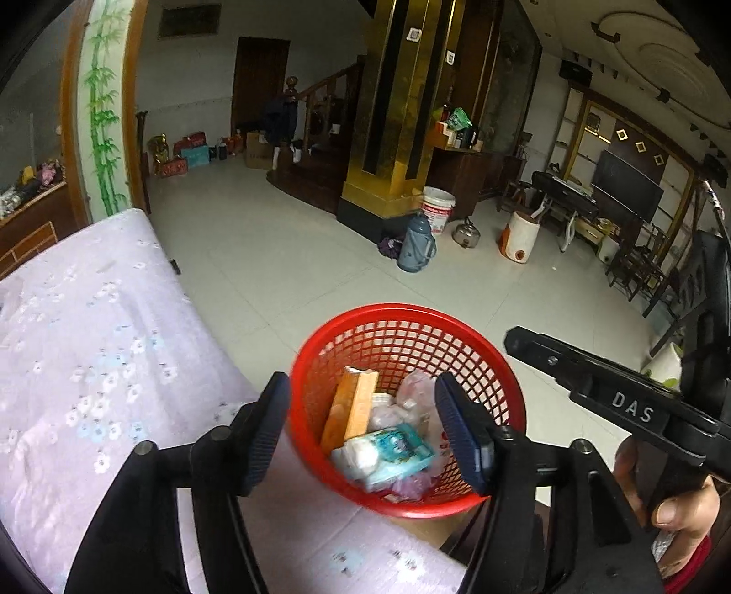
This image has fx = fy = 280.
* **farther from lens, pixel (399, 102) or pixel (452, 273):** Pixel (452, 273).
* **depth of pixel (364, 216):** 7 feet.
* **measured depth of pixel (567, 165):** 11 feet.
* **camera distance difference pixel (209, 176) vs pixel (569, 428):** 6 feet.
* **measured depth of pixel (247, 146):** 10 feet.
